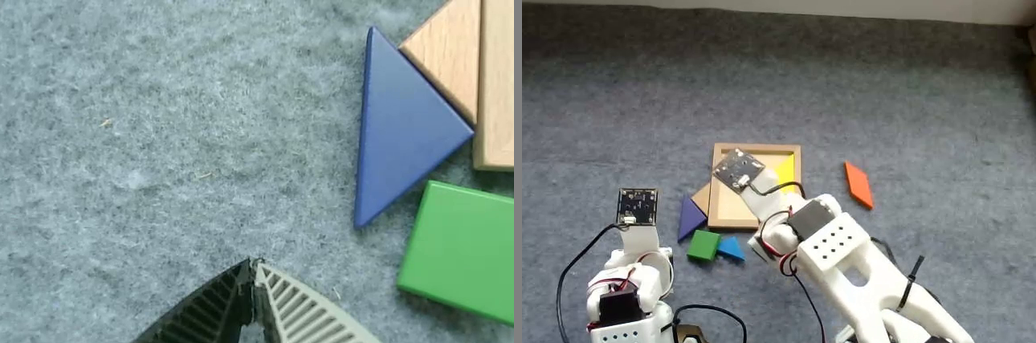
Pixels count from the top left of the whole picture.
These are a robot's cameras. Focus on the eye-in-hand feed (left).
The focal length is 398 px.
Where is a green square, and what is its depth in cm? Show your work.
Location: (477, 252)
Endpoints: (463, 309), (499, 195)
Apparent size = √((499 − 463)² + (309 − 195)²) = 120 px
True size ≈ 3.4 cm
Depth = focal length × true size / apparent size = 398 × 3.4 / 120 = 11.3 cm
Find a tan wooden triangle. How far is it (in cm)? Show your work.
Location: (449, 53)
Endpoints: (410, 59), (478, 62)
Apparent size = √((478 − 410)² + (62 − 59)²) = 68 px
True size ≈ 2.0 cm
Depth = focal length × true size / apparent size = 398 × 2.0 / 68 = 11.7 cm
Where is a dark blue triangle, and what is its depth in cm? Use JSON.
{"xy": [400, 133], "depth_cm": 12.4}
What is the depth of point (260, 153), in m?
0.136
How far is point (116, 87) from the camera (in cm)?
14.3
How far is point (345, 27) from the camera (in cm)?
13.7
